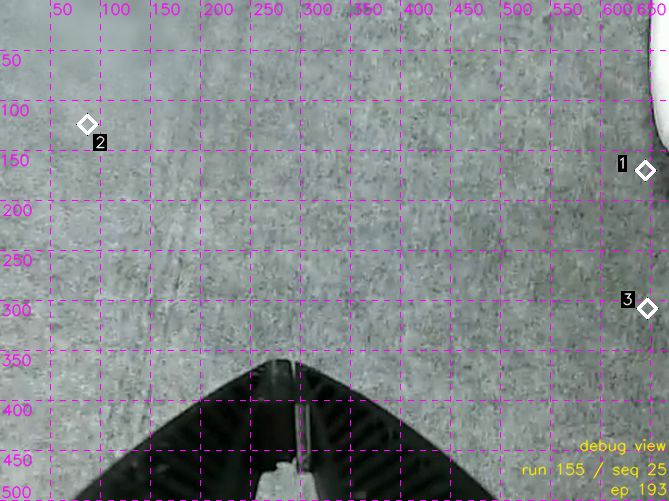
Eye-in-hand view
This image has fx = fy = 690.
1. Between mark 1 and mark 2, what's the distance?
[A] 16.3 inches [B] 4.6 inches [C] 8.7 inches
[C] 8.7 inches
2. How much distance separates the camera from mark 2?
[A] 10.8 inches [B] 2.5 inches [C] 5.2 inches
[A] 10.8 inches
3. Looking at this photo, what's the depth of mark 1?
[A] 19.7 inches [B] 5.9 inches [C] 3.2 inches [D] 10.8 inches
[D] 10.8 inches
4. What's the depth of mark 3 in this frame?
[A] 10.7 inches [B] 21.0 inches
[A] 10.7 inches
